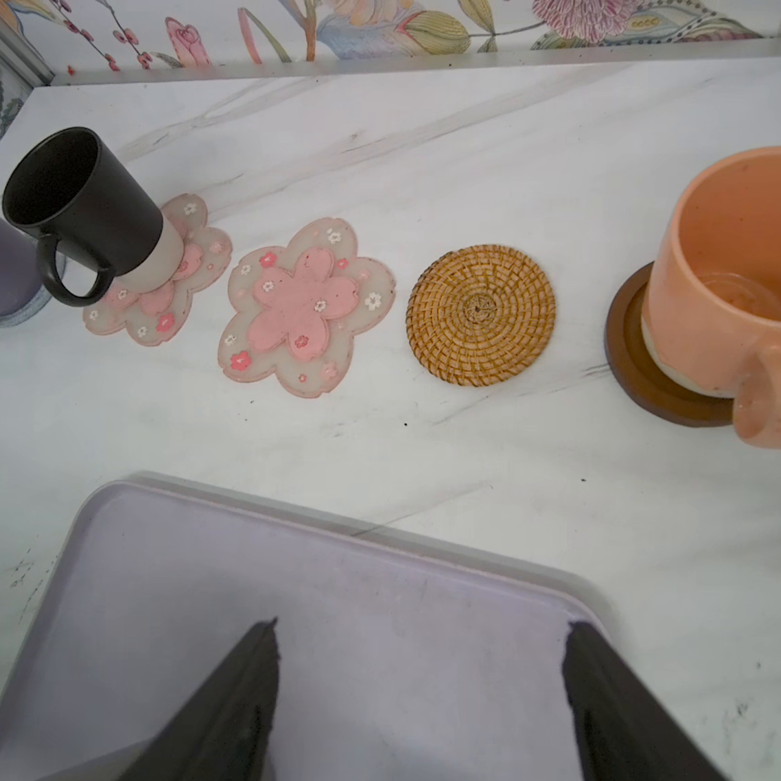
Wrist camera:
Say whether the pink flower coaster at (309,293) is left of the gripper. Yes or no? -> Yes
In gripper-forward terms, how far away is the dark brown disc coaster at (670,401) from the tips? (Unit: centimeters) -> Roughly 18.3 cm ahead of the tips.
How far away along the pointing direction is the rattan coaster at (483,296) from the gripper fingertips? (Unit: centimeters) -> 26.8 cm along the approach axis.
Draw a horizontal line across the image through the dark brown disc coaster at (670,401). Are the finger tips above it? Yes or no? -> No.
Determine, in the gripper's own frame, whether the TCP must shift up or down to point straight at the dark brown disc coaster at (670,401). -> You'd move down.
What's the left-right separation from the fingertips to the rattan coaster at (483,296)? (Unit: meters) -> It's 0.044 m right.
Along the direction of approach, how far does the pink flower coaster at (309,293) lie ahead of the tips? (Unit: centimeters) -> 31.1 cm forward.
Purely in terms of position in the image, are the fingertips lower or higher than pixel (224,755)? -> In the image, the fingertips appear higher than pixel (224,755).
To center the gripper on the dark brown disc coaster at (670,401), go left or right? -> My answer: right.
